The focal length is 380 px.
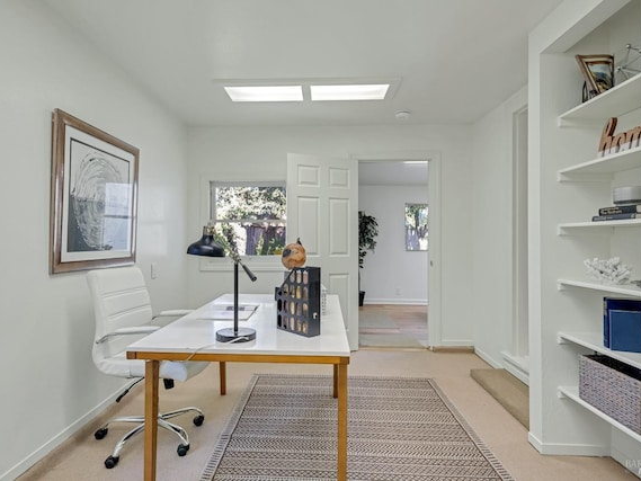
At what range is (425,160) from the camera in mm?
4035

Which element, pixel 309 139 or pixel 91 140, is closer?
pixel 91 140

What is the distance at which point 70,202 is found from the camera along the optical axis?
2.07 metres

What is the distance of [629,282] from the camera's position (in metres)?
1.81

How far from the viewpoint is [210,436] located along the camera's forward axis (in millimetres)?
2171

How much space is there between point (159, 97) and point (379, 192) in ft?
15.4

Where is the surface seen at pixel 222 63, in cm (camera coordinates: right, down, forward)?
(-68, -122, 258)

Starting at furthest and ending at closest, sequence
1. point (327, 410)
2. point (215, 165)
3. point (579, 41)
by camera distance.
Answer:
1. point (215, 165)
2. point (327, 410)
3. point (579, 41)

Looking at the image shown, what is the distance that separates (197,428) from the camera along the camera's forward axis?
88.7 inches

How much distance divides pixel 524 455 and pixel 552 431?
0.65 feet

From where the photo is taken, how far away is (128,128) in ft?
9.02

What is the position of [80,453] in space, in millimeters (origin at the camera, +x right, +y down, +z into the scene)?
(-1281, 1135, 1963)

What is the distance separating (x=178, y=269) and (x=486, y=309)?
305 cm

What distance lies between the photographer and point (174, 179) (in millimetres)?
3645

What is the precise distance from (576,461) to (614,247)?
113 centimetres

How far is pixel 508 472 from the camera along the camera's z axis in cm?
192

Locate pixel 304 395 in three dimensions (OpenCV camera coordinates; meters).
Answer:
(-0.12, 1.14, 2.76)

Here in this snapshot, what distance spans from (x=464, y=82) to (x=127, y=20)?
7.77ft

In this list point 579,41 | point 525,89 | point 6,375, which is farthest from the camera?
point 525,89

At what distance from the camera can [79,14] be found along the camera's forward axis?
6.56 ft

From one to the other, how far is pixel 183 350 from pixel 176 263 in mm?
2383

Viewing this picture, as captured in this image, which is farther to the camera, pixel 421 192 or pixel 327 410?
pixel 421 192

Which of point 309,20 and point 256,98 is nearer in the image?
point 309,20
